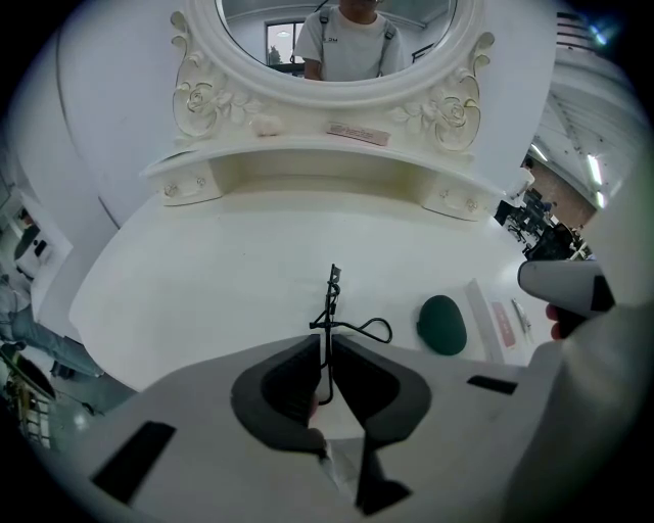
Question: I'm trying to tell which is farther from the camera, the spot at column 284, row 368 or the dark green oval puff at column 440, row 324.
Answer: dark green oval puff at column 440, row 324

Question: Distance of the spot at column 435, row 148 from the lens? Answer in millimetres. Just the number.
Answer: 251

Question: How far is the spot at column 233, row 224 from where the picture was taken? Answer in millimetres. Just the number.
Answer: 197

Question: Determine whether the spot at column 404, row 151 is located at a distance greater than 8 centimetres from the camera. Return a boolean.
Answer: true

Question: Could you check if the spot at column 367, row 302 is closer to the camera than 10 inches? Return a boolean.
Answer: true

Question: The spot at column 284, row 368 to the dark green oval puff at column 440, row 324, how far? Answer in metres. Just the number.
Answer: 0.128

